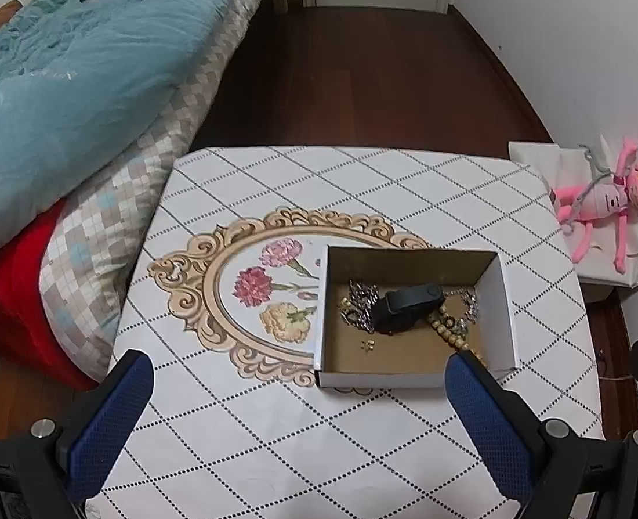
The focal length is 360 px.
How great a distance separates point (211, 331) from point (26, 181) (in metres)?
0.31

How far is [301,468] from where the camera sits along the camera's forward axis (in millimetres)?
293

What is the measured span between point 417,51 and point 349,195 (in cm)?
149.1

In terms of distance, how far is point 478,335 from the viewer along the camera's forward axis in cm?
35.2

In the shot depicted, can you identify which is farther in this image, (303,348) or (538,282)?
(538,282)

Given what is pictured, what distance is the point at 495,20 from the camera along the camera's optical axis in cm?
129.1

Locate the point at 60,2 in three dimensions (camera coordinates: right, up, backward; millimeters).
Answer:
(-1193, 1205, -993)

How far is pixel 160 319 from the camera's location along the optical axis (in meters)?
0.37

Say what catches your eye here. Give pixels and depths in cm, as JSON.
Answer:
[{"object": "open white cardboard box", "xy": [413, 319], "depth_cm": 34.7}]

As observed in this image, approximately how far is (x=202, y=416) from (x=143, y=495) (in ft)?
0.37

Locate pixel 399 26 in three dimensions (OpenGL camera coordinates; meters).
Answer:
(0.485, 1.320, -1.683)

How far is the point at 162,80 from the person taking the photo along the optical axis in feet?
1.59

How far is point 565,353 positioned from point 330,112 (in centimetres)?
114.1

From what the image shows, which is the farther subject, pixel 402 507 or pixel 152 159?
pixel 152 159

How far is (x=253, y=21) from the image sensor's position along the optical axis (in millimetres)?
1735

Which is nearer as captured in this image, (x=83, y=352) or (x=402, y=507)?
(x=402, y=507)

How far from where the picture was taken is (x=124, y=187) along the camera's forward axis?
0.46m

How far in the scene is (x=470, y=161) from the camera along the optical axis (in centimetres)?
48.7
